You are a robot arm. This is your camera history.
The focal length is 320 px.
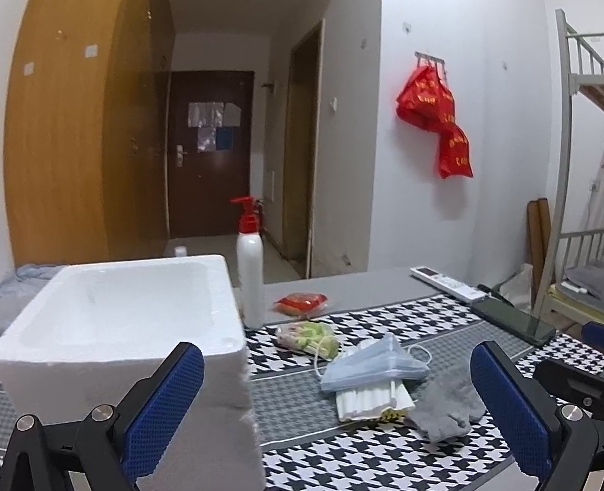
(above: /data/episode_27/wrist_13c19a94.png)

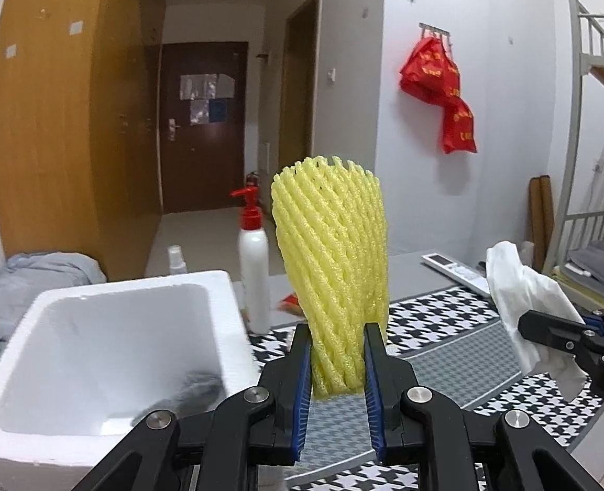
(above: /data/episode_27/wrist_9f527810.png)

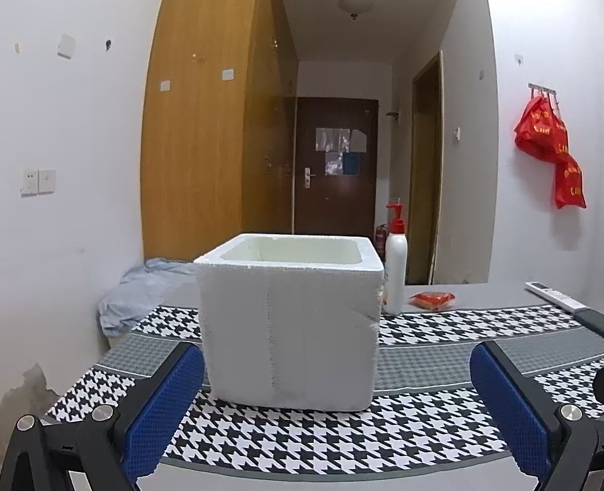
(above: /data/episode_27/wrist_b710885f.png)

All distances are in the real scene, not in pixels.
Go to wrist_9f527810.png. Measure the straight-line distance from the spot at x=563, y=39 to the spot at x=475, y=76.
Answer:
1195 millimetres.
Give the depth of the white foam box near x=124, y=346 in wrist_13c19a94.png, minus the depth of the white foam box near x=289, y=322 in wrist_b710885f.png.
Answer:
-138 millimetres.
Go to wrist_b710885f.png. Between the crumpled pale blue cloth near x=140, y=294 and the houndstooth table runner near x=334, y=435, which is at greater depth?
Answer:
The crumpled pale blue cloth.
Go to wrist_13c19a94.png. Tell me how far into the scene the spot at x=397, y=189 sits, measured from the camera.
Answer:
1565 millimetres.
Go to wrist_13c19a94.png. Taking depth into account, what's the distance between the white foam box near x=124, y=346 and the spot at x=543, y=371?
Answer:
230 millimetres.
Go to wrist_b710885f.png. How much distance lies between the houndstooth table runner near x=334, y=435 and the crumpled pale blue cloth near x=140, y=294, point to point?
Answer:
1272 millimetres.
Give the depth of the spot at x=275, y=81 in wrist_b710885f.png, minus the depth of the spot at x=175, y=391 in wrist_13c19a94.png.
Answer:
2258 millimetres.
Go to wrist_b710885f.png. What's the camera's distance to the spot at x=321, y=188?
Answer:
4089 millimetres.
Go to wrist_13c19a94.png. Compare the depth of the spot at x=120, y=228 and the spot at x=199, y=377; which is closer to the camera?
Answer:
The spot at x=199, y=377.
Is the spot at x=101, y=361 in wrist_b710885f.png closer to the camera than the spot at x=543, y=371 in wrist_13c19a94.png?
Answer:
No.
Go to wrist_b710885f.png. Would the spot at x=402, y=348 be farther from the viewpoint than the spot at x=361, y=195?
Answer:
No.
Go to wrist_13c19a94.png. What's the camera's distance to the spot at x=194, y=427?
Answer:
173 millimetres.
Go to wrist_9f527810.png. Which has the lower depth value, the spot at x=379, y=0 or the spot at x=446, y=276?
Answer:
The spot at x=446, y=276.
